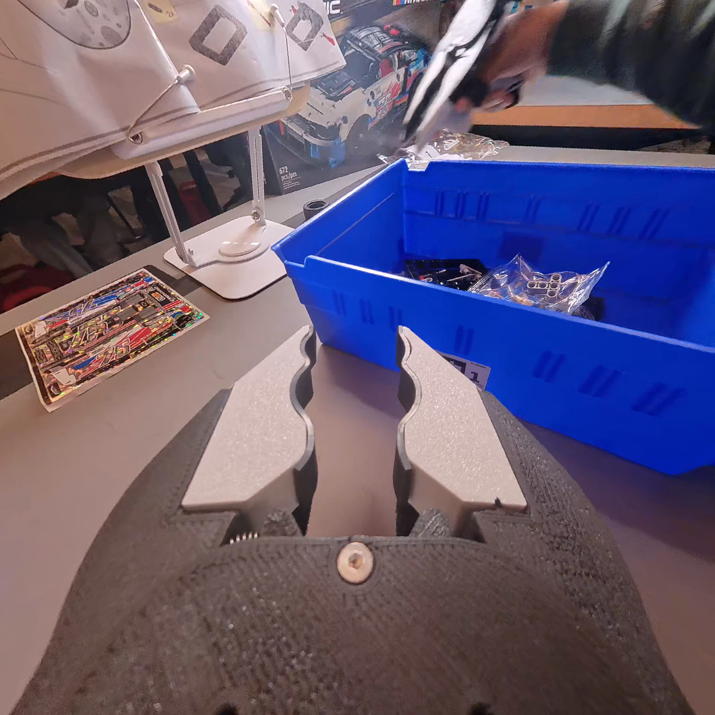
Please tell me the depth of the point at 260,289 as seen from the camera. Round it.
Around 37 cm.
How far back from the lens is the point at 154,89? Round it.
Around 26 cm.
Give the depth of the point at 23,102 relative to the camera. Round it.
Around 21 cm.
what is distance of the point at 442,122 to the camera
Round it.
Around 38 cm.
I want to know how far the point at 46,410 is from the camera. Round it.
Around 27 cm.
